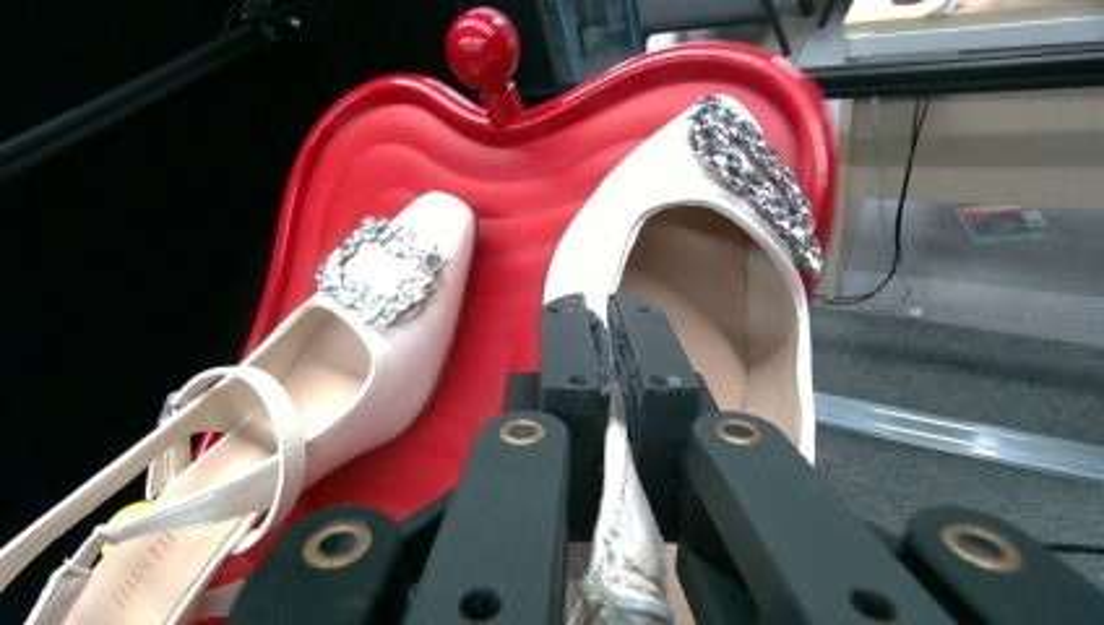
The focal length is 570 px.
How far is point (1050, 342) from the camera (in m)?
1.324
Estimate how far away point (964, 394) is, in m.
1.277
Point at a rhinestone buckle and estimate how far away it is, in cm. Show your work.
Position in the image: (384, 298)
Edges: (352, 311), (408, 232)
Size in the image = √((408 - 352)² + (311 - 232)²) = 97 px
Real size ≈ 3.9 cm
Depth = focal length × real size / size in the image = 570 × 3.9 / 97 = 22.9 cm
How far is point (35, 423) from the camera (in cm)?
87.8
